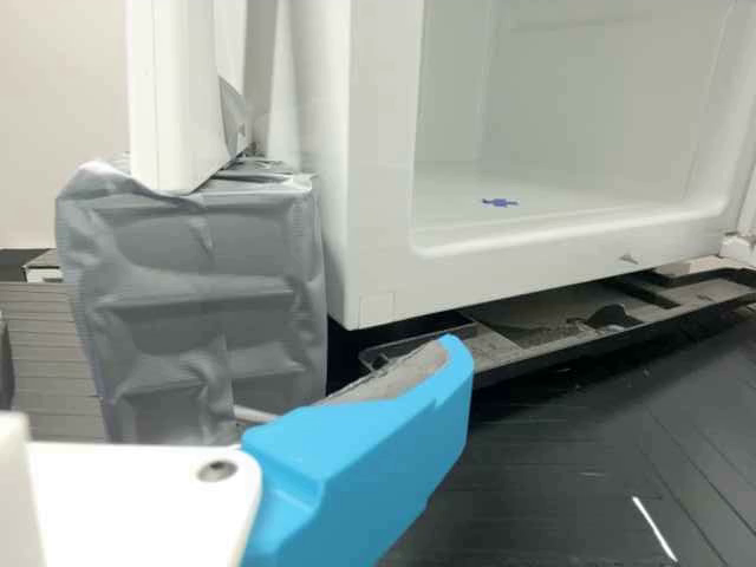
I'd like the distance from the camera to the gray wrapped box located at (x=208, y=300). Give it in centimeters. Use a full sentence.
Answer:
Relative to the camera, the gray wrapped box located at (x=208, y=300) sits at a depth of 19.8 cm.
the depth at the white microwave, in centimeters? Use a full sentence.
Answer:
Seen from the camera, the white microwave lies at a depth of 63.5 cm.
